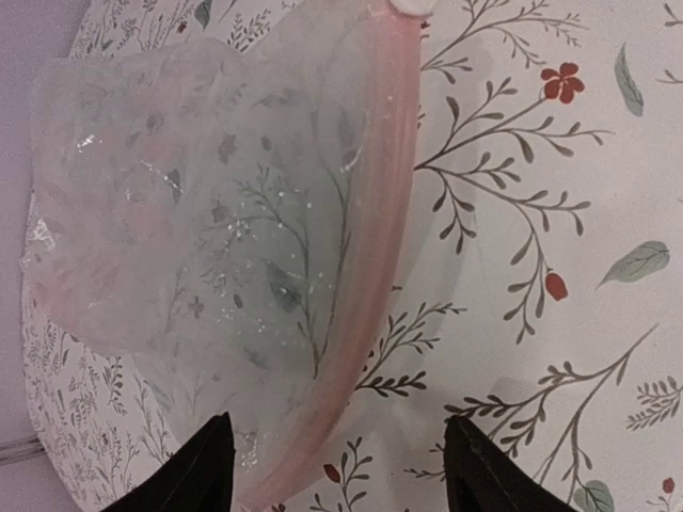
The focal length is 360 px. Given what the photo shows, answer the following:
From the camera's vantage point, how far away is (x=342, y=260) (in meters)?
0.156

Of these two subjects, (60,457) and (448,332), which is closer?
(448,332)

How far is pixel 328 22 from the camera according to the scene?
162 millimetres

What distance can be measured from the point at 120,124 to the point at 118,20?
0.152 metres

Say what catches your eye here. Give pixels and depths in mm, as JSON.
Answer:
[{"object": "bag", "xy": [213, 245], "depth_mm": 194}]

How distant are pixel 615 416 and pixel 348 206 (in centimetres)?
14.0

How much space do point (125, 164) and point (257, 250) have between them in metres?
0.160

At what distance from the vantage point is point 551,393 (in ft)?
0.371

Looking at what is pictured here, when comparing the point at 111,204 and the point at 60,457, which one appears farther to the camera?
the point at 60,457

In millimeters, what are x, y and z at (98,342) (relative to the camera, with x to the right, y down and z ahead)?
(-214, 82, 271)

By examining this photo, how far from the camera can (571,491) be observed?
10.4 cm

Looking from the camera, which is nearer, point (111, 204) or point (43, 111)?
point (111, 204)

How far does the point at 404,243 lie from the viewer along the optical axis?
0.469ft

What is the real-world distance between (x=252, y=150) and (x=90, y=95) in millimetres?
275

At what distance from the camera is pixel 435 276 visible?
0.449 ft

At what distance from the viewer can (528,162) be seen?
0.120 metres

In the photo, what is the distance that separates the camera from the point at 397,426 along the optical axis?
0.466ft

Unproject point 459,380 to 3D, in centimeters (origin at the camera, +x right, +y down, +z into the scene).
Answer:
(4.7, 5.0, 13.1)
